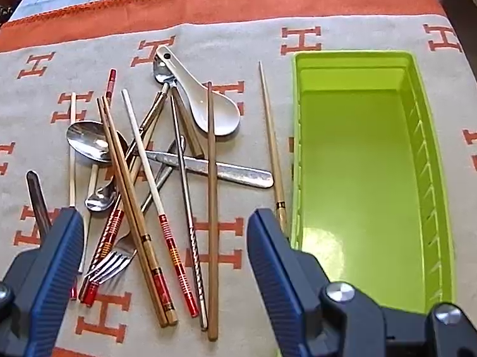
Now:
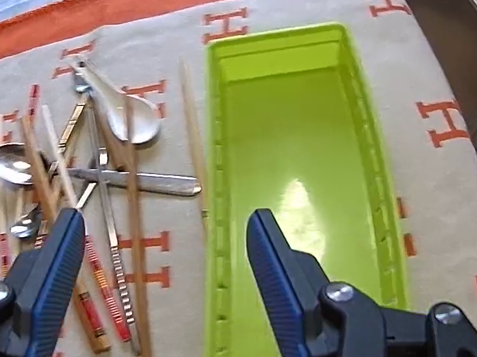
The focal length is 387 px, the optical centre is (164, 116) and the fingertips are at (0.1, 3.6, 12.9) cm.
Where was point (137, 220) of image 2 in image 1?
[214, 205]
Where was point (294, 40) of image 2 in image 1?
[366, 61]
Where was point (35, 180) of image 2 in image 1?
[113, 158]
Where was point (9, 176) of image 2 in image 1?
[88, 152]
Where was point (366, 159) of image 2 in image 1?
[420, 173]
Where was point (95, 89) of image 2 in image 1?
[178, 81]
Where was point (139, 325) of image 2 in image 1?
[209, 303]
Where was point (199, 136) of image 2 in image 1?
[275, 136]
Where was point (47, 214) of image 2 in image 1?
[122, 192]
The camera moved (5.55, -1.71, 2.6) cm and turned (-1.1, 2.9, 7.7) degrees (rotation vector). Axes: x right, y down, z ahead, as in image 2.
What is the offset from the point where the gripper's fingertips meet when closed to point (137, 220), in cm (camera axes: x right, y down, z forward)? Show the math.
Same point in image 1: (214, 205)
Lens distortion: small
Corrected for the turn = (214, 205) rotated by (1.1, -2.9, -7.7) degrees = (205, 191)
Parallax in x = 205 - 137 = 68 px
Pixels from centre = 205 - 164 = 41 px
Depth = (focal length * move right - pixels from centre * move ahead) / parallax = (387 * 5.55 - 41 * 2.6) / 68 = (2147.85 - 106.6) / 68 = 2041.25 / 68 = 30.0 cm
Right of the camera: about -2.2 cm
Down from the camera: about 8.3 cm
Offset = (right, down, depth) - fingertips = (-2.2, 8.3, 30.0) - (0.1, 3.6, 12.9) = (-2.3, 4.7, 17.1) cm
Would the fingertips close on that exact spot? no
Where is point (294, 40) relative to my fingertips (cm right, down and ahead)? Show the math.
Same point in image 1: (366, 61)
Lens distortion: too large to triangulate
Depth by eye: about 29.9 cm
Right of the camera: about 10.5 cm
Down from the camera: about -6.3 cm
Offset = (right, down, depth) - fingertips = (10.5, -6.3, 29.9) - (0.1, 3.6, 12.9) = (10.4, -9.9, 17.0) cm
Would the fingertips close on that exact spot? no
